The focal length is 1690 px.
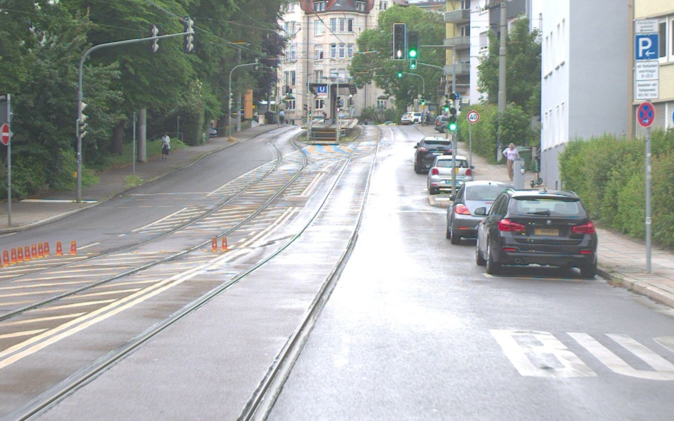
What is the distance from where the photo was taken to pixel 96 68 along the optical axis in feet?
212

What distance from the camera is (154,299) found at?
20.5 meters

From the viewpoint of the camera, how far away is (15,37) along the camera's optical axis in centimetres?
5441

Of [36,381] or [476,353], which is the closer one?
[36,381]

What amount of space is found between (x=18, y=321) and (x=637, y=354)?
6531mm

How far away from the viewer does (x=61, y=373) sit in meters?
12.9

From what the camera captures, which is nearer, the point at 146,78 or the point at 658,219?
the point at 658,219

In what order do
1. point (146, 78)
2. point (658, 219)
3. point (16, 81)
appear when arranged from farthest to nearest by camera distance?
point (146, 78) > point (16, 81) > point (658, 219)

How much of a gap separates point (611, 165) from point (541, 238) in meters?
19.6

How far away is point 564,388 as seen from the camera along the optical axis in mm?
12343

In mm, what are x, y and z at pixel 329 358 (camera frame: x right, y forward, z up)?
(-64, 14010, -1226)

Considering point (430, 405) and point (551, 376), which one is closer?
point (430, 405)

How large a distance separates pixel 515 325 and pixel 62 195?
149 feet

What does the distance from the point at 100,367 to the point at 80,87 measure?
52.3 meters

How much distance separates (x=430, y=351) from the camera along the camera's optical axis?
14926 millimetres

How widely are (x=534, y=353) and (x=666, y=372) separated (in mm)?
1558

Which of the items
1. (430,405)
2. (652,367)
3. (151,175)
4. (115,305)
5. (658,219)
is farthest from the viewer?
(151,175)

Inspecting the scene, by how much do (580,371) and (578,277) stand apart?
13.5 meters

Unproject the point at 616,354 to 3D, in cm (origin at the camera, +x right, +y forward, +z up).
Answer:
(246, 1485, -126)

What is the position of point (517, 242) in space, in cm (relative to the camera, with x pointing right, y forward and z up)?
(292, 2725, -52)

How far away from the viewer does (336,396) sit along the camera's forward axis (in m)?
11.9

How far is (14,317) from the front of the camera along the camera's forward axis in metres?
18.5

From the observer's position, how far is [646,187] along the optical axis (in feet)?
134
